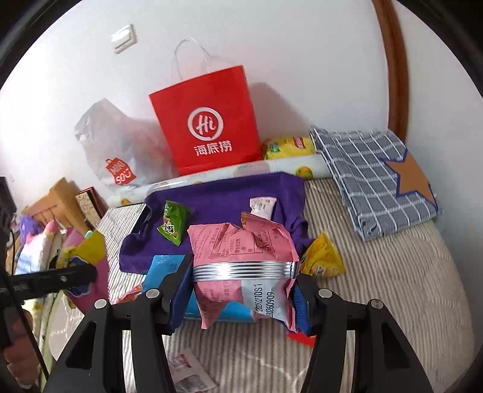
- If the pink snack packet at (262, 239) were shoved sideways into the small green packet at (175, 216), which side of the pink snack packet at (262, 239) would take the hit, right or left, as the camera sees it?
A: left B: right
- A
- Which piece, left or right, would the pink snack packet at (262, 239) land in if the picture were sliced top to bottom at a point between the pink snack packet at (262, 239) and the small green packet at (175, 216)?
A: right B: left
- A
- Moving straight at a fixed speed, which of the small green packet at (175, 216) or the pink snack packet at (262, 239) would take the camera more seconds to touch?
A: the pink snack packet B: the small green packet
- B
